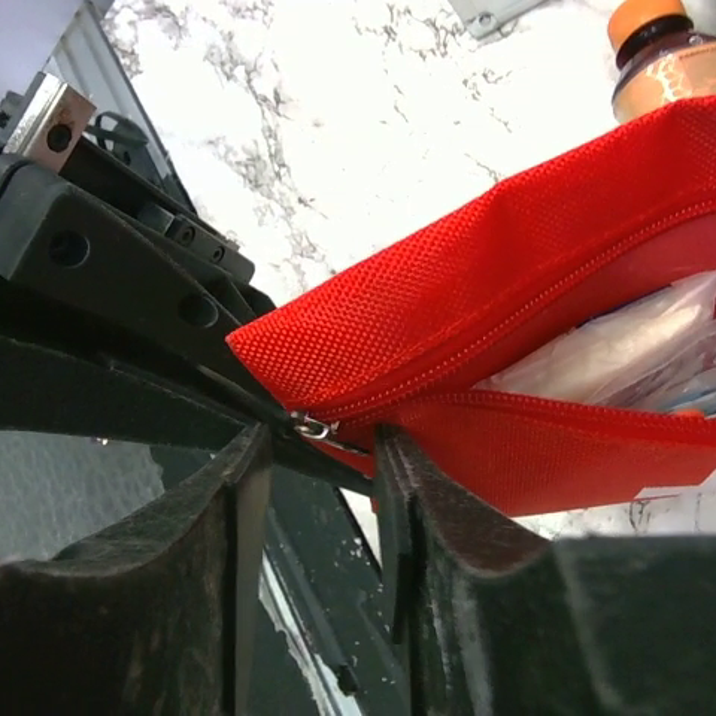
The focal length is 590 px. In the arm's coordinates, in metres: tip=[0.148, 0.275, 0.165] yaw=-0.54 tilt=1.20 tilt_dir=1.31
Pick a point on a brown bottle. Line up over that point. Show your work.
Brown bottle: at (669, 63)
Spot straight below the gripper: (322, 432)
Offset right in the picture ≈ 0.084 m
Offset up in the picture ≈ 0.139 m
Picture right, in the arm's axes = (cos(yaw), sin(yaw)) = (cos(-0.54), sin(-0.54)) = (0.858, -0.514)
Picture up, in the arm's axes = (-sin(yaw), cos(yaw)) = (0.514, 0.858)
Move = offset right * picture right + offset up * picture up = 0.084 * (0.858, -0.514) + 0.139 * (0.514, 0.858) = (0.144, 0.076) m
Target = tip + move = (0.148, 0.275) + (0.144, 0.076) = (0.292, 0.351) m
Length of the move = sqrt(0.144^2 + 0.076^2) = 0.163 m
Already lined up (within 0.02 m)? 0.163 >= 0.02, so no
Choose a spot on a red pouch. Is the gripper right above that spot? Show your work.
Red pouch: at (709, 185)
Spot straight below the gripper: (322, 432)
Offset right in the picture ≈ 0.091 m
Offset up in the picture ≈ 0.049 m
Picture right, in the arm's axes = (cos(yaw), sin(yaw)) = (cos(-0.54), sin(-0.54)) = (0.858, -0.514)
Picture up, in the arm's axes = (-sin(yaw), cos(yaw)) = (0.514, 0.858)
Move = offset right * picture right + offset up * picture up = 0.091 * (0.858, -0.514) + 0.049 * (0.514, 0.858) = (0.103, -0.005) m
Target = tip + move = (0.148, 0.275) + (0.103, -0.005) = (0.251, 0.270) m
Length of the move = sqrt(0.103^2 + (-0.005)^2) = 0.103 m
Lined up (within 0.02 m)? 0.103 >= 0.02, so no
